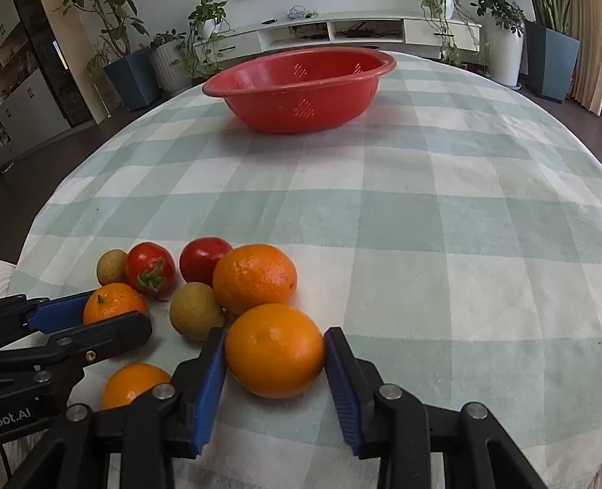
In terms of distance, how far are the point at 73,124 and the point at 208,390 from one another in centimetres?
362.5

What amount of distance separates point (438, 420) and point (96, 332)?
138 mm

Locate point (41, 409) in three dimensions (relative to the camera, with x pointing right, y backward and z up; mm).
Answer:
(-94, -65, -60)

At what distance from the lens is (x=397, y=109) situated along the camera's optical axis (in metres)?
0.280

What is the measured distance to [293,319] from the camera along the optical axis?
109mm

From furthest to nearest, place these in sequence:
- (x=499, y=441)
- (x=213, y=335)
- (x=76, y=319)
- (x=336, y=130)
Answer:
1. (x=336, y=130)
2. (x=76, y=319)
3. (x=213, y=335)
4. (x=499, y=441)

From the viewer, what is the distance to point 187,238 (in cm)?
19.4

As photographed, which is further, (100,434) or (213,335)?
(213,335)

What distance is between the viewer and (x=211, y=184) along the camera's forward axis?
0.235 m

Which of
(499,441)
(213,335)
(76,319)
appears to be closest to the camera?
(499,441)

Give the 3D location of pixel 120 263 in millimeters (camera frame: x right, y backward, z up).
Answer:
(-106, -155, -10)

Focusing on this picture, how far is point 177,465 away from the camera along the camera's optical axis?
0.295 feet

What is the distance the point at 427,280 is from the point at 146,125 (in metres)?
0.419

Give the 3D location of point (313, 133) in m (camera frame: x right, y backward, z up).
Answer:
(0.012, -0.259, 0.101)

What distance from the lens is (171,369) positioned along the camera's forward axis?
127mm

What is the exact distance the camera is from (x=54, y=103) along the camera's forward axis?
216.7 centimetres

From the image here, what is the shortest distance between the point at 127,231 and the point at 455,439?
9.86 inches

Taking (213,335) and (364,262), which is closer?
(213,335)

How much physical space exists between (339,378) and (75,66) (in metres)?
3.286

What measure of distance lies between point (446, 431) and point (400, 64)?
1.645 ft

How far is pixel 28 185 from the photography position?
1.889 meters

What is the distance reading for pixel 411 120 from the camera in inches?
10.21

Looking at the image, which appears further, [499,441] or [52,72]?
[52,72]
